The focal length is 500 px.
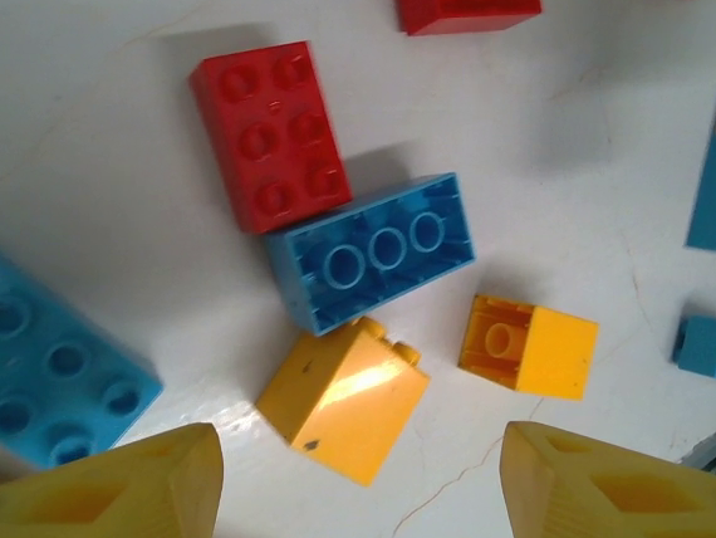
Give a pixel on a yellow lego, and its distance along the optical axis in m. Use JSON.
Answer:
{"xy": [343, 397], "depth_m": 0.140}

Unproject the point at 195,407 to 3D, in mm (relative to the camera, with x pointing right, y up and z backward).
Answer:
(-50, -43, -151)

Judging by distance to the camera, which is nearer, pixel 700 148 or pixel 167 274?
pixel 167 274

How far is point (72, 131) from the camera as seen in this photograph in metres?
0.129

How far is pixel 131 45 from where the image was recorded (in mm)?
134

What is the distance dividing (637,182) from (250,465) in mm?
225

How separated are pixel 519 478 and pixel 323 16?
0.477 feet

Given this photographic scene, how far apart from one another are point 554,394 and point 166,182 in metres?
0.154

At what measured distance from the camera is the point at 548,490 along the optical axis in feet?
0.239

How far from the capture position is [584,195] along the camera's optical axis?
23.0cm

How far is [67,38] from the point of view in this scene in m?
0.126

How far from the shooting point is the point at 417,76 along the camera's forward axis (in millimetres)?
180

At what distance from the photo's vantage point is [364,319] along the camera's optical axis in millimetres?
149

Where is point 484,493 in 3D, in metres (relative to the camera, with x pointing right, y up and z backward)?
(0.055, -0.098, -0.216)

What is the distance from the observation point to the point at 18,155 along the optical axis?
0.123m

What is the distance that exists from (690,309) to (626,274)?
0.222 feet

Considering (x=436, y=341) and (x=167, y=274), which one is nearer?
(x=167, y=274)
